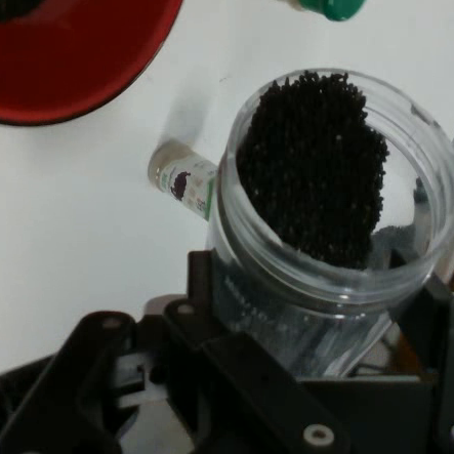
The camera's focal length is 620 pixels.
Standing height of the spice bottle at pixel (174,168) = 2.2 inches.
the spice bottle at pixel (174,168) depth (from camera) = 16.9 inches.
